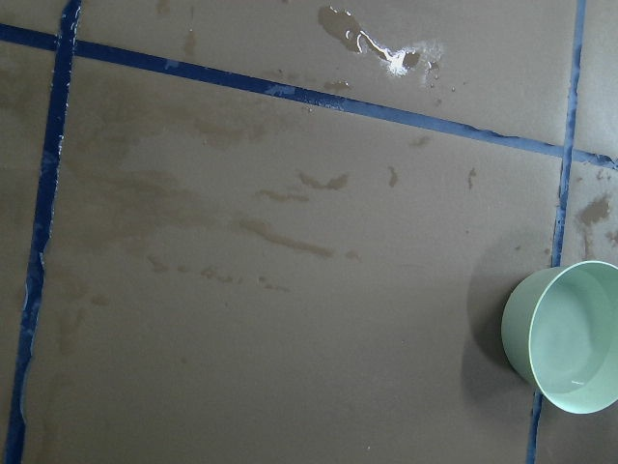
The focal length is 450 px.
**If I'm looking through this camera, how far away is the spot at pixel (313, 283) in centimetres?**
32.7

**How much distance separates the camera from the spot at pixel (56, 115) in centimetres?**
27.6

**Order the spot at pixel (429, 69) and the spot at pixel (79, 149) by distance to the camera: which is closest?**
spot at pixel (79, 149)

**Find the depth of the spot at pixel (127, 402). [centimetres]**
29.2

**So how far away from us is the spot at pixel (175, 274) in this picture in centimetres?**
29.9

**Find the distance between the spot at pixel (260, 95) and the camera. [centimetres]**
31.2

